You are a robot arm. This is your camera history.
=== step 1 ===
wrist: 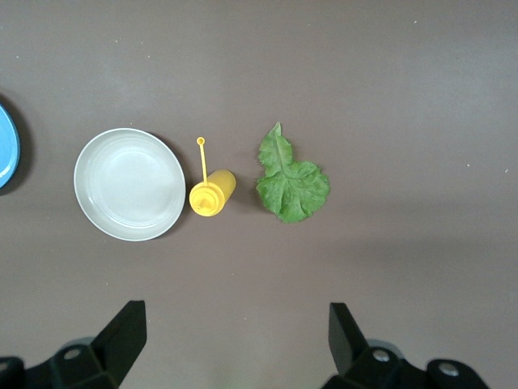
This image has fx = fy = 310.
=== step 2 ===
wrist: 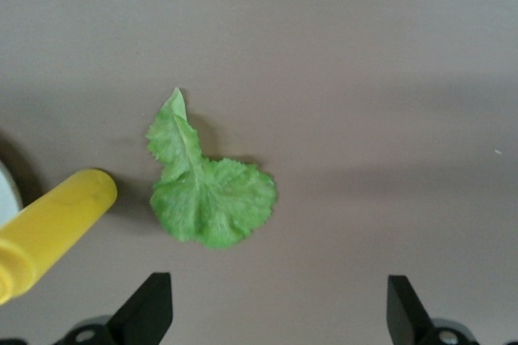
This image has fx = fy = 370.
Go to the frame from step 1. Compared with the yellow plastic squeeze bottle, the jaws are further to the right in the image.
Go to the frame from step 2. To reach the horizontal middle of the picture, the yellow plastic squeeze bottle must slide right.
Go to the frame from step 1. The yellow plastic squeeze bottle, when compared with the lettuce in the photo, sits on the left.
